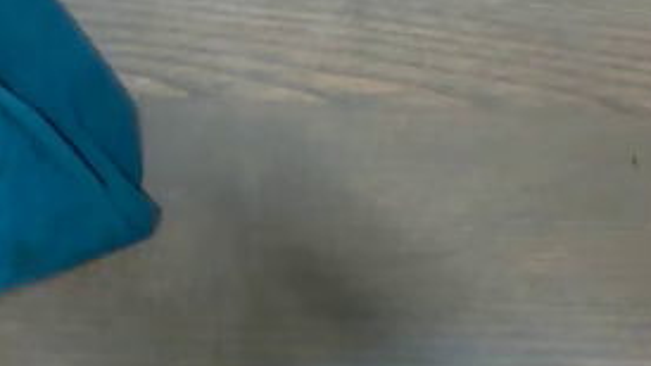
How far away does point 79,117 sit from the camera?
38.6 centimetres

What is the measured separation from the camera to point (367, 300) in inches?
14.93

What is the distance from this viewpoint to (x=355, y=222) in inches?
15.85

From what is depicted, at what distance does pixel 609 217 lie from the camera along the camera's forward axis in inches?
16.17

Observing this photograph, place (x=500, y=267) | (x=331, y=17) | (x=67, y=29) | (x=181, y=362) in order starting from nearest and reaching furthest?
1. (x=181, y=362)
2. (x=500, y=267)
3. (x=67, y=29)
4. (x=331, y=17)

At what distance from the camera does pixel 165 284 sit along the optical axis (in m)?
0.380

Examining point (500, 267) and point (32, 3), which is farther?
point (32, 3)

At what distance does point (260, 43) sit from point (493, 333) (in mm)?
216

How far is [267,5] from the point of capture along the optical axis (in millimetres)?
480

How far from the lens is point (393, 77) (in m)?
0.455

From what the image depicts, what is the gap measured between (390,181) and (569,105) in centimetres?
12.6

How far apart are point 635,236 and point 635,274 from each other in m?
0.023

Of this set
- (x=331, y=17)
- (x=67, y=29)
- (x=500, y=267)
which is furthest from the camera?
(x=331, y=17)

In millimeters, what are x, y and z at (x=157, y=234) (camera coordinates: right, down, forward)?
(-78, 24, 394)

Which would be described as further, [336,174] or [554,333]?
[336,174]

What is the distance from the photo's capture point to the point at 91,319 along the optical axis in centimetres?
37.0

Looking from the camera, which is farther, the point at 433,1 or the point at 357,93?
the point at 433,1

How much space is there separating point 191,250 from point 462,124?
0.164m

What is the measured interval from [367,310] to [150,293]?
0.100 meters

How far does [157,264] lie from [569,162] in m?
0.227

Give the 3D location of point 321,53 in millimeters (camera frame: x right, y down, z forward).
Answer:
(0, -77, 462)

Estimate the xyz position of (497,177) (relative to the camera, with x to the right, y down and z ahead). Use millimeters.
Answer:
(96, -3, 422)

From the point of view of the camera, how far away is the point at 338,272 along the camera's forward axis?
0.386 metres
